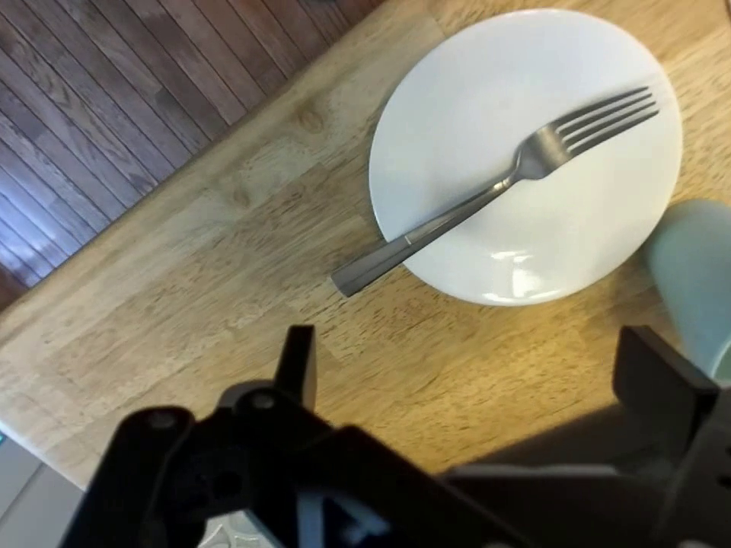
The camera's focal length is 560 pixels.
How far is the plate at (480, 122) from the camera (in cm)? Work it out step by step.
Actual size ≈ 17.0 cm
Edge pixels: (462, 30), (589, 284)
Size in the image = √((589 - 462)² + (284 - 30)²) = 284 px
Distance = focal length · actual size / size in the image = 560 · 17.0 / 284 = 33.5 cm
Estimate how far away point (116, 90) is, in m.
1.299
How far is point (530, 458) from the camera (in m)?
0.423
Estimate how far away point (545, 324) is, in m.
0.385
